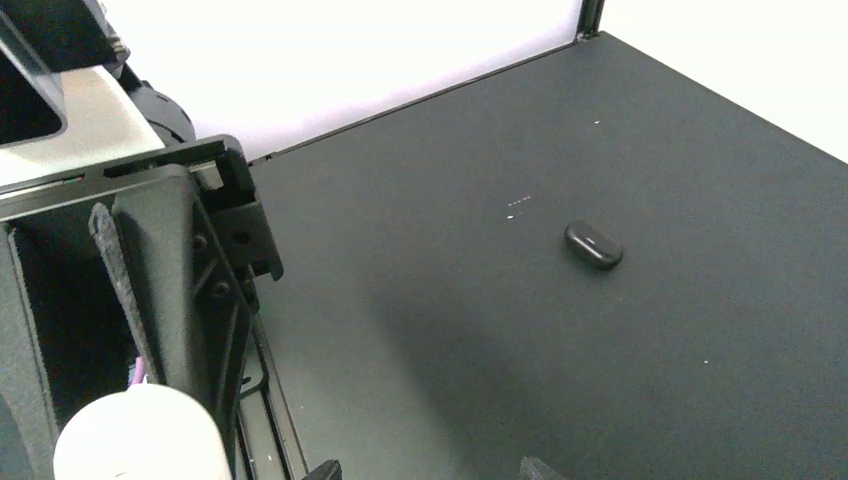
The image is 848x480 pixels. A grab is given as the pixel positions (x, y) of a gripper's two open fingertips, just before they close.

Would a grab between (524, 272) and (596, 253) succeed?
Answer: No

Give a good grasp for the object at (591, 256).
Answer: [[556, 231], [622, 273]]

